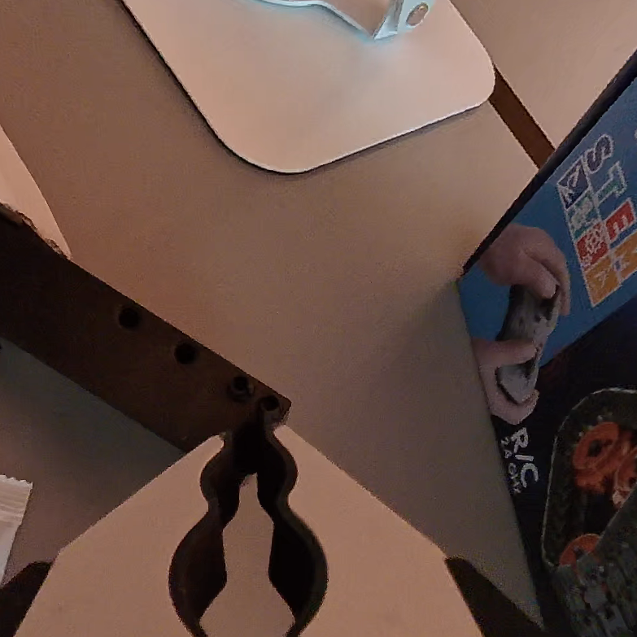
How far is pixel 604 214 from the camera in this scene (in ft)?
0.75

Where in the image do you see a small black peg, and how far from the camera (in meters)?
(242, 386), 0.165 meters

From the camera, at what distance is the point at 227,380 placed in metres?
0.16

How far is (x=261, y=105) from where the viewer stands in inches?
12.10

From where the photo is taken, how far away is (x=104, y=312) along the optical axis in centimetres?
15.8

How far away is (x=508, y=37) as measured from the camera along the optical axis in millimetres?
411

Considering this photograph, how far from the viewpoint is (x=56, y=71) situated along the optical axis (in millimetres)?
277
